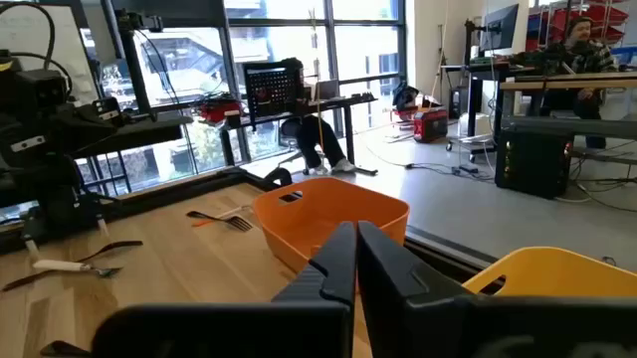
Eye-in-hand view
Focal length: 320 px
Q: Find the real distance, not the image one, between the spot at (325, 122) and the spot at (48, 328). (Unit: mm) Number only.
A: 3054
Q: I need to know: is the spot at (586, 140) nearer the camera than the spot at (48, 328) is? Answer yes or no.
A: No
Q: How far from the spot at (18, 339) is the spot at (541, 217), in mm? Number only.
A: 2652
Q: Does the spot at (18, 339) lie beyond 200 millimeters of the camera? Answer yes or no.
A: Yes
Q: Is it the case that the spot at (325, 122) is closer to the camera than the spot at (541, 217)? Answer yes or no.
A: No
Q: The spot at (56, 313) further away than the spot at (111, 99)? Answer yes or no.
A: No
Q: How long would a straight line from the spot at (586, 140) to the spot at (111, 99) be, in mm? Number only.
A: 3525
